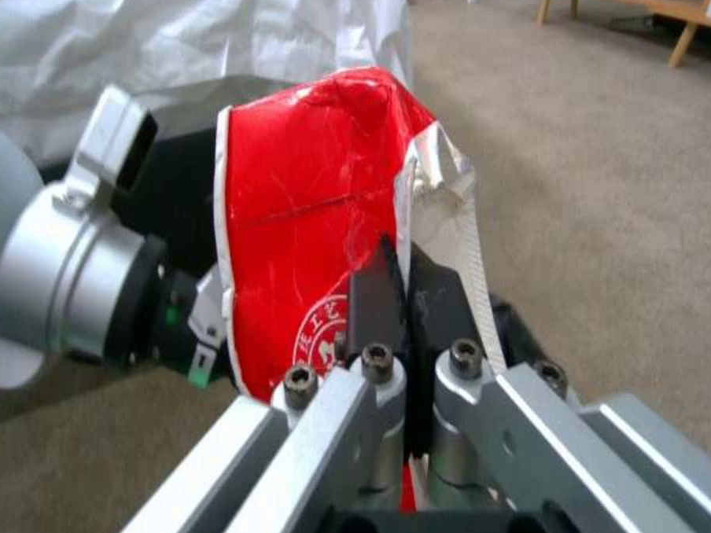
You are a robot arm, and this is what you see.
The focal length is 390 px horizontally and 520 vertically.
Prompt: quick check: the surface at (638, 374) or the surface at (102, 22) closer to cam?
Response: the surface at (102, 22)

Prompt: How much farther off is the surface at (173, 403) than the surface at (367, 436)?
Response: approximately 0.614 metres

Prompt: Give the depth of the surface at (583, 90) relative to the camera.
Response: approximately 1.391 metres

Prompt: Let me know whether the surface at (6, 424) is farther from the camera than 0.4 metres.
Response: yes

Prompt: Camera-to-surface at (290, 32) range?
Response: approximately 0.539 metres

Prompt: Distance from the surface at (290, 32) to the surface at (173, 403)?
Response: approximately 0.519 metres

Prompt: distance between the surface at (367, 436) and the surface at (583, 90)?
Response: approximately 1.643 metres

